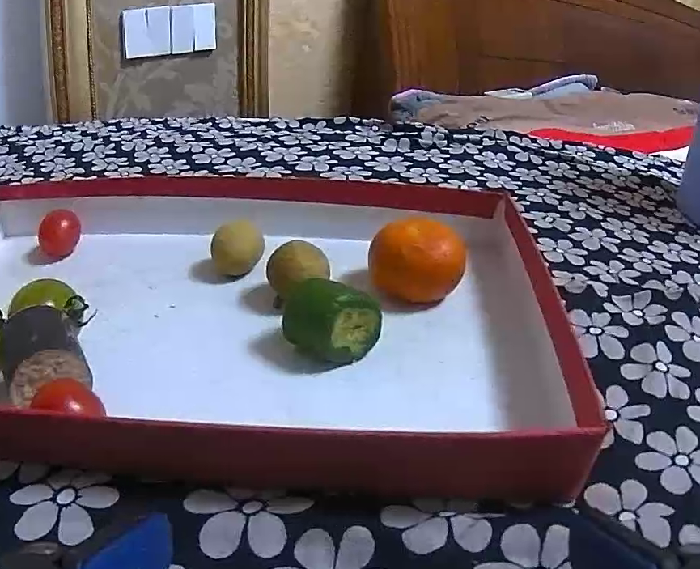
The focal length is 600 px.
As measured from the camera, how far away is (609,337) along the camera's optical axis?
0.870ft

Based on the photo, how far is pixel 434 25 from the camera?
1241 mm

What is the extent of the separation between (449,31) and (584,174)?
34.46 inches

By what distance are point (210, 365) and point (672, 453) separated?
7.28 inches

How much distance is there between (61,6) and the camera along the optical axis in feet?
2.78

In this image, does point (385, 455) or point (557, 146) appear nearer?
point (385, 455)

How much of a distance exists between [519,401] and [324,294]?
86 millimetres

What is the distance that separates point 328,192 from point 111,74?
32.15 inches

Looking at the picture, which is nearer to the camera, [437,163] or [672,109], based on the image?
[437,163]

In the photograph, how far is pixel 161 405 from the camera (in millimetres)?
215

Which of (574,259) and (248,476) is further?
(574,259)

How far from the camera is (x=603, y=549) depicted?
0.10 m

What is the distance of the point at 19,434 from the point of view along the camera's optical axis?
0.554 feet

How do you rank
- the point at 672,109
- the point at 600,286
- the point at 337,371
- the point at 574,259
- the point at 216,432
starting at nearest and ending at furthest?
the point at 216,432 < the point at 337,371 < the point at 600,286 < the point at 574,259 < the point at 672,109

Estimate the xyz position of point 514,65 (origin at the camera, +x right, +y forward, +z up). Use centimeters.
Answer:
(40.0, 140.1, 55.4)

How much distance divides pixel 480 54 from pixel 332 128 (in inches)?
34.42

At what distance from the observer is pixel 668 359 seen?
251mm

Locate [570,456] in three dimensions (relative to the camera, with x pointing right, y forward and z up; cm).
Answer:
(6.6, 16.7, -5.0)

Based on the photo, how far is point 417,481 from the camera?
172mm

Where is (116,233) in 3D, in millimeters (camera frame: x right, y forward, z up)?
(-139, 344, 33)

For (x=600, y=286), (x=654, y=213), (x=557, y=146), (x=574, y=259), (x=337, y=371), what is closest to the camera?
(x=337, y=371)

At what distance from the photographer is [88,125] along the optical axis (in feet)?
2.20

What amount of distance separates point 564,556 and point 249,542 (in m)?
0.09
